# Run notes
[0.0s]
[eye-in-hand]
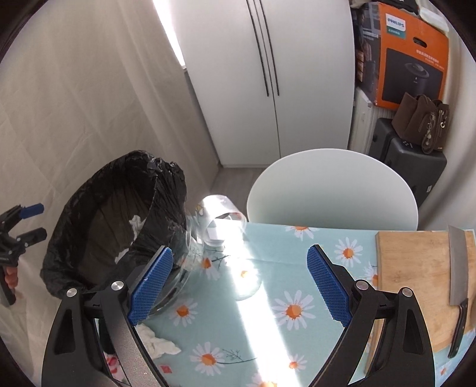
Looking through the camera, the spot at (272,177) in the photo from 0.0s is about 365 mm away.
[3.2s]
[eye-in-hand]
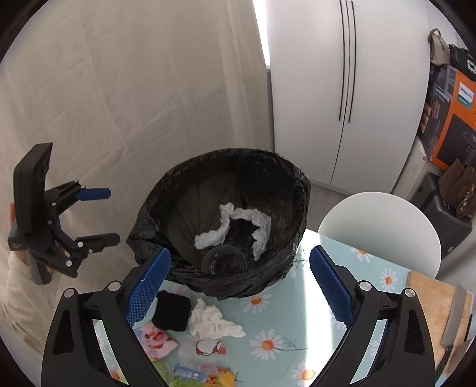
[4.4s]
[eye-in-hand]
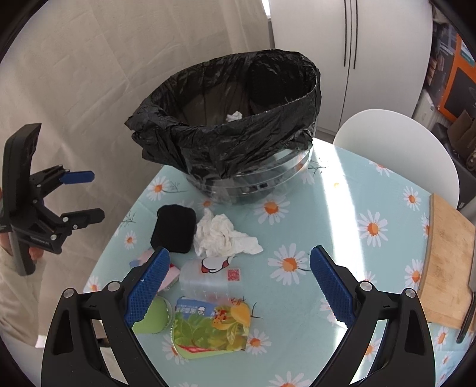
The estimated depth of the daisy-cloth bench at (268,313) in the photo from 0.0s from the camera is 237 mm.
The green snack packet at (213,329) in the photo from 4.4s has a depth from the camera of 178 mm.
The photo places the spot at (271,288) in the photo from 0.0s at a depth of 261 mm.
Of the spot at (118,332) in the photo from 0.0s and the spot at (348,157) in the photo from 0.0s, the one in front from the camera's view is the spot at (118,332) in the photo from 0.0s.
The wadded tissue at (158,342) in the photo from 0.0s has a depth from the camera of 208 mm.
